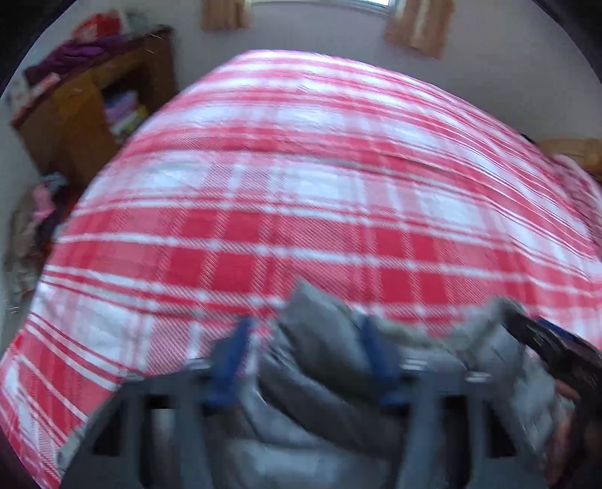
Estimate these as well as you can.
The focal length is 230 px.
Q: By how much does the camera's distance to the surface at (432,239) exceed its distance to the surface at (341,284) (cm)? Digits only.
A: 3.3
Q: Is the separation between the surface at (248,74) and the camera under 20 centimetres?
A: Nope.
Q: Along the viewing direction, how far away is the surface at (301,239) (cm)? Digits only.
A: 19.2
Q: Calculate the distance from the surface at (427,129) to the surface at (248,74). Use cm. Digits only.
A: 42.3
